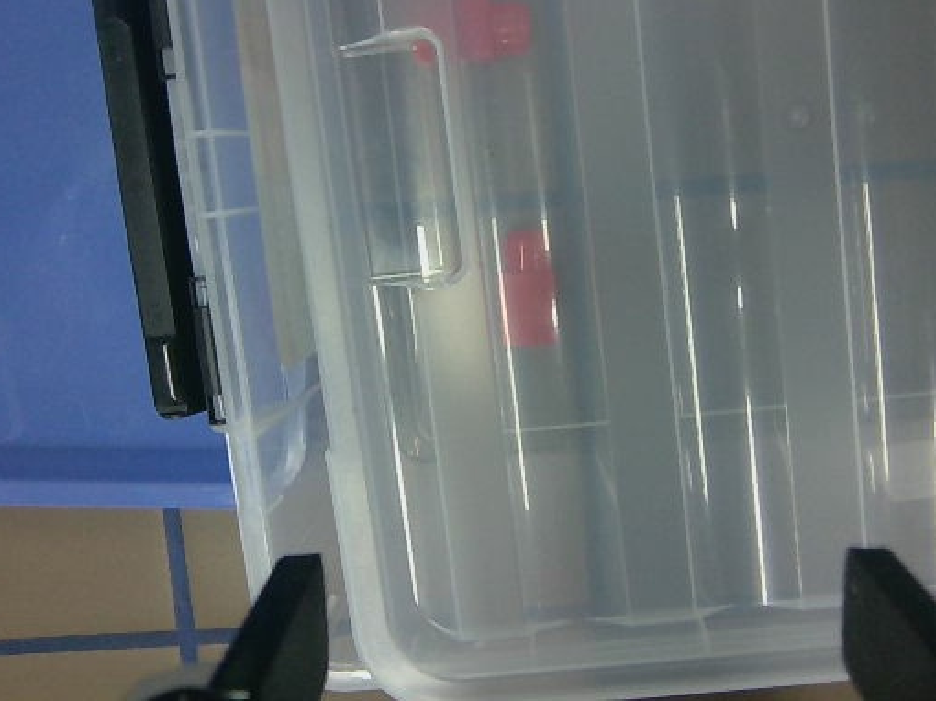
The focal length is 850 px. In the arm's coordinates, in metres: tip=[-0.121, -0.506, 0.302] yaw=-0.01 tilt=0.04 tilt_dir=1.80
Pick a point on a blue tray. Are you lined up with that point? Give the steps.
Blue tray: at (37, 406)
Where the gripper would land: (546, 326)
Offset right in the picture ≈ -0.287 m
Offset up in the picture ≈ -0.040 m
Picture right, in the arm's axes = (cos(yaw), sin(yaw)) = (cos(-0.01), sin(-0.01)) = (1.000, -0.010)
Picture up, in the arm's axes = (-sin(yaw), cos(yaw)) = (0.010, 1.000)
Move = offset right * picture right + offset up * picture up = -0.287 * (1.000, -0.010) + (-0.040) * (0.010, 1.000) = (-0.287, -0.037) m
New position = tip + move = (-0.121, -0.506) + (-0.287, -0.037) = (-0.408, -0.543) m
Length of the move = sqrt((-0.287)^2 + (-0.037)^2) = 0.289 m
Lined up (within 0.02 m)? 0.289 >= 0.02, so no
